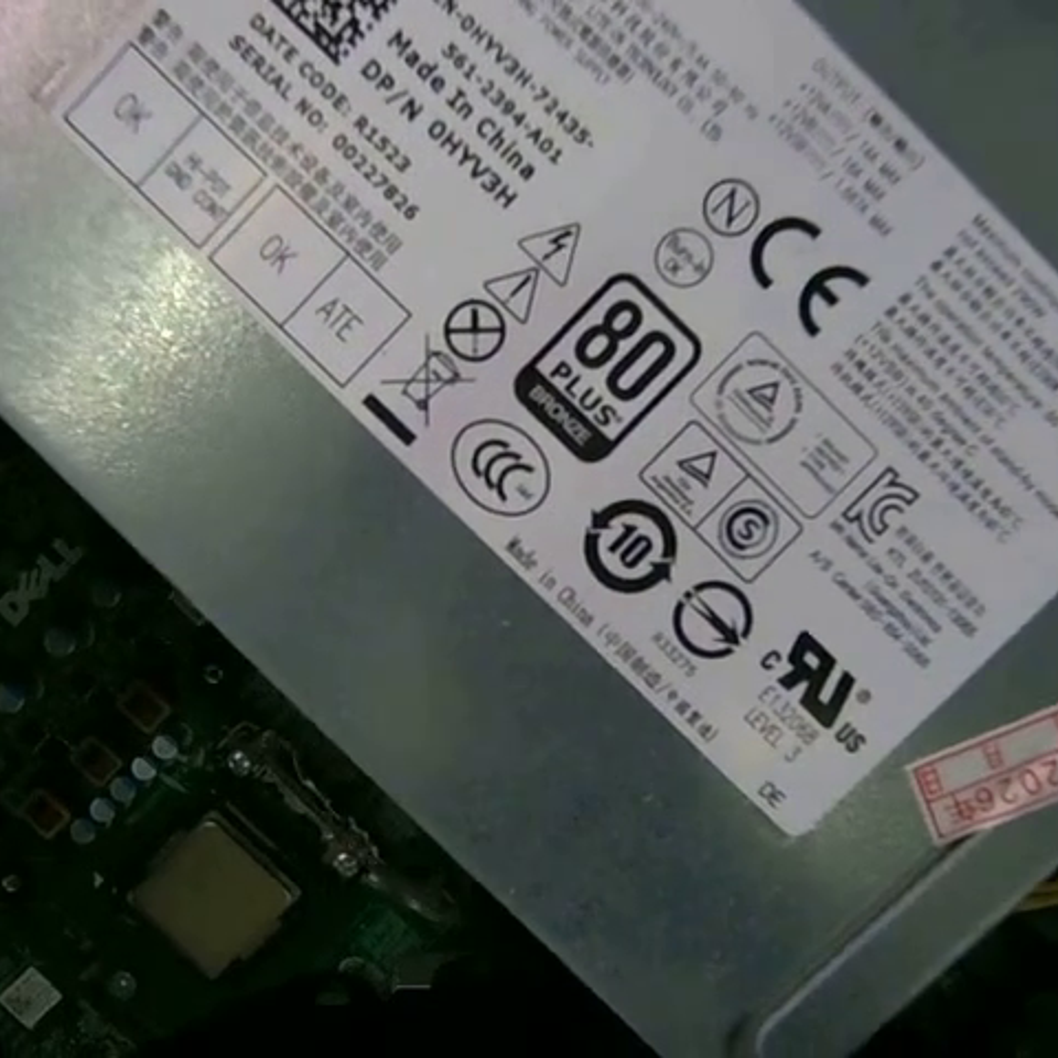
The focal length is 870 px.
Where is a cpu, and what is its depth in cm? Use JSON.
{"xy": [217, 893], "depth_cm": 21.0}
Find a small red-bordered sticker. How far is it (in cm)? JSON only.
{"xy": [1012, 768], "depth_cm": 6.5}
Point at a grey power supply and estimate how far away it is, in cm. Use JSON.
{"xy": [195, 463], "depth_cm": 6.5}
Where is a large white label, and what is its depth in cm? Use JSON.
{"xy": [633, 375], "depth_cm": 6.3}
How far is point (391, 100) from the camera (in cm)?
6.2
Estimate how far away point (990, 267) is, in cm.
6.2
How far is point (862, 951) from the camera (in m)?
0.067
